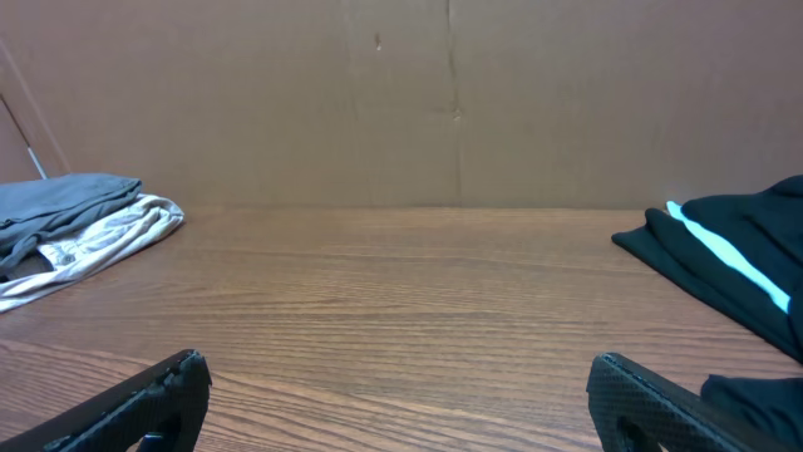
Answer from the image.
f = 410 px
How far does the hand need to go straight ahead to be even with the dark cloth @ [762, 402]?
That'd be 126 millimeters.
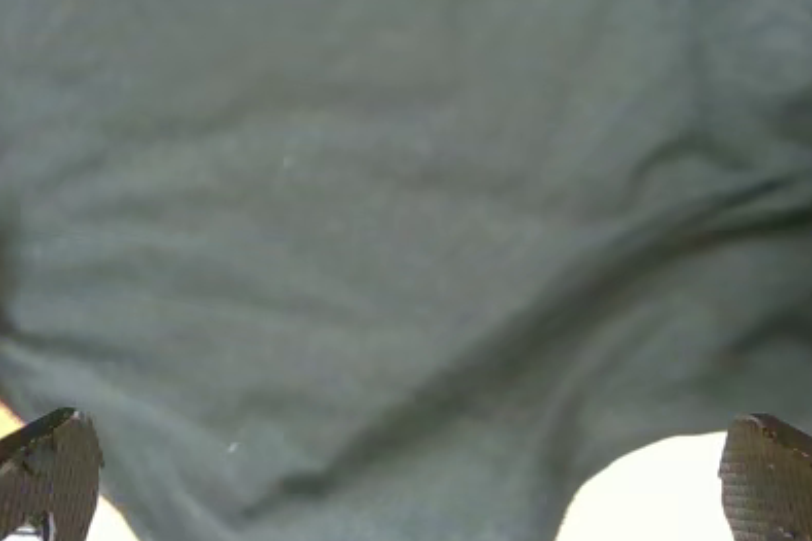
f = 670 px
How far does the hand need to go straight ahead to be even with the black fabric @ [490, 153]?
That'd be 201 millimeters.
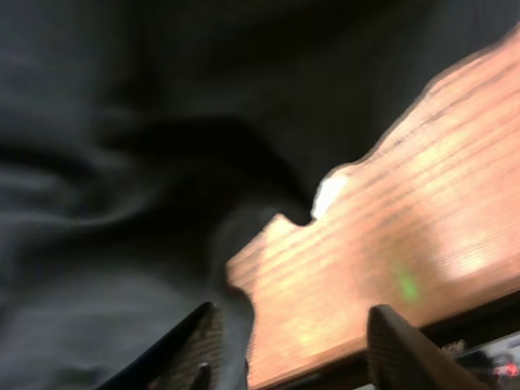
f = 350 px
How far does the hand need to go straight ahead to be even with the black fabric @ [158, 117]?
That'd be 60 millimeters.
